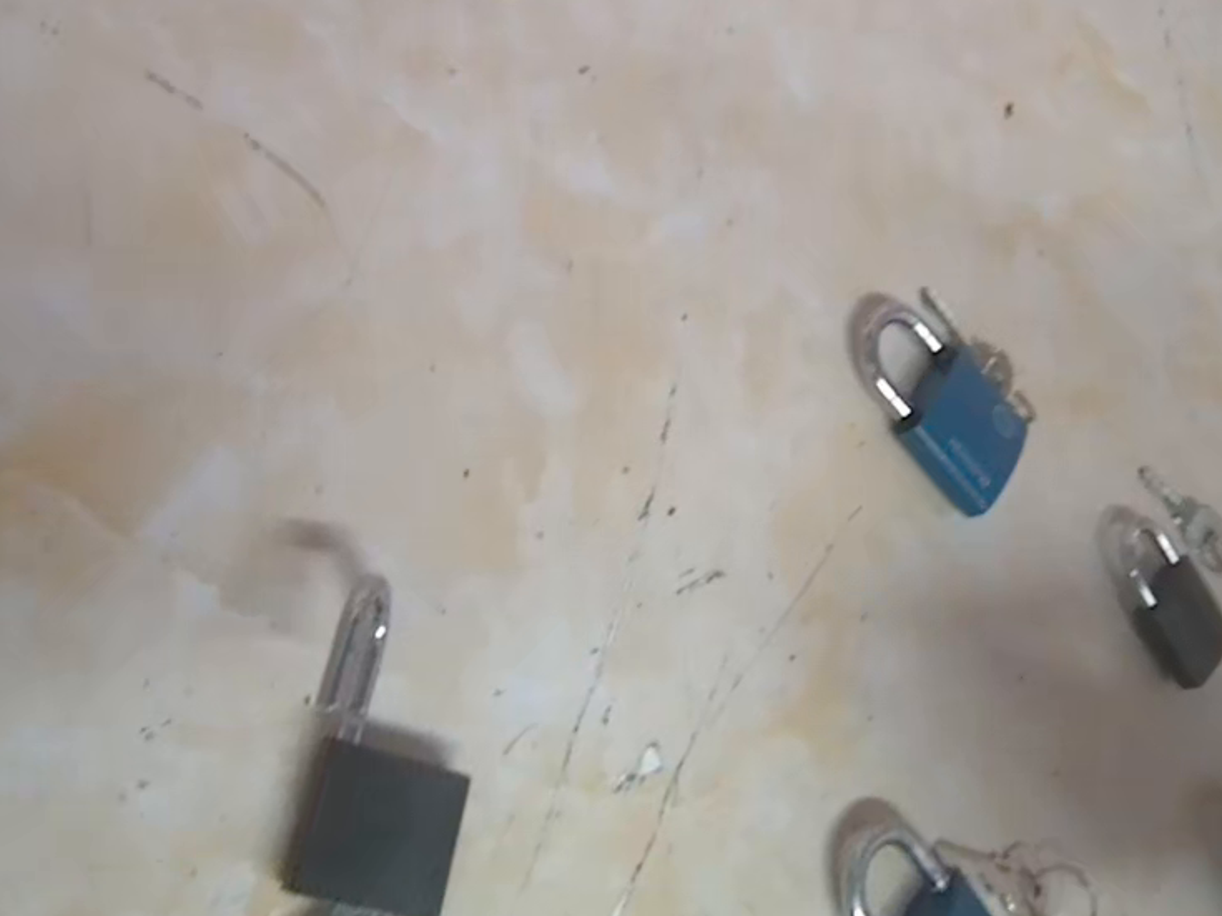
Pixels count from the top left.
To decrease the gap between the padlock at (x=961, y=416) and the lock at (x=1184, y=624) by moving only the padlock, do I sweep it right or left in the image? -> right
From the camera's view, which way should the padlock be slid if it is meant to get closer to the lock sideways: right or left? -> right
